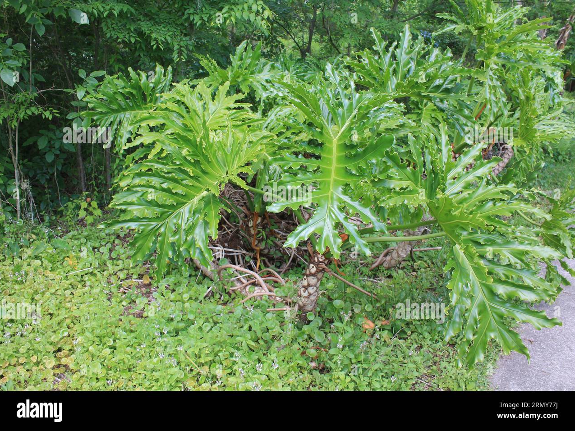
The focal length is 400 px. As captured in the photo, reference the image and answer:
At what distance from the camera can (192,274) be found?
3373 millimetres

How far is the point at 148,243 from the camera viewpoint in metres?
2.09

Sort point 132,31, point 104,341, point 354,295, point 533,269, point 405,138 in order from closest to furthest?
point 533,269 → point 104,341 → point 354,295 → point 132,31 → point 405,138

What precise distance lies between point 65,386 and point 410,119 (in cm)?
294

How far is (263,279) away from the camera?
3.26 metres

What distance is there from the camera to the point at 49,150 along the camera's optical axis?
163 inches

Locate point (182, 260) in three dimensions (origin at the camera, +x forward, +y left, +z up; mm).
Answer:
(2158, 561, -243)

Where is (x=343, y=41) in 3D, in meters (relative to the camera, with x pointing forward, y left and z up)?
(4.88, -0.68, 2.11)

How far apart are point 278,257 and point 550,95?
278 centimetres

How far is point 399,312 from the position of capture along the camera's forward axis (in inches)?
113

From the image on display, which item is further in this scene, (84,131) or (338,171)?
(84,131)

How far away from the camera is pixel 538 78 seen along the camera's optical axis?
10.8ft

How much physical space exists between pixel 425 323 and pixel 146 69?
3.96 meters

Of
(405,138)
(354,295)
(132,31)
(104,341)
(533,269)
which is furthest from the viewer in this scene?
(405,138)

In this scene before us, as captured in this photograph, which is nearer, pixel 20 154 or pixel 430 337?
pixel 430 337

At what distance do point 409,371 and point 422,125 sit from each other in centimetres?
165

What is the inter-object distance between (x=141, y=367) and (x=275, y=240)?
5.18 ft

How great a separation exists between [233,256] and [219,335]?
42.0 inches

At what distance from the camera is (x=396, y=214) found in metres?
2.39

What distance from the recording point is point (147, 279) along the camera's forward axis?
327 centimetres

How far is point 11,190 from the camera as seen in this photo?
3.83 metres

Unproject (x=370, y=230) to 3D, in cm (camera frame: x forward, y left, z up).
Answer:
(235, -49, -9)
